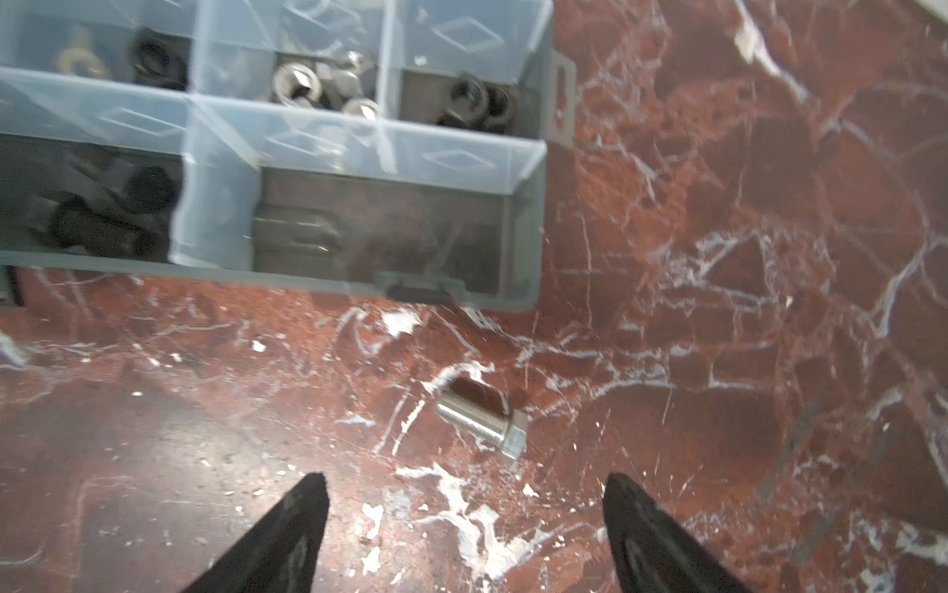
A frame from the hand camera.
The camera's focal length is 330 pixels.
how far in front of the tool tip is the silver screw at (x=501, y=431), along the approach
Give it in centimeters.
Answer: approximately 6.7cm
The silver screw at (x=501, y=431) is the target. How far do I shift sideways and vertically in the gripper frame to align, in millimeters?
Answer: right by 23mm, then down by 51mm
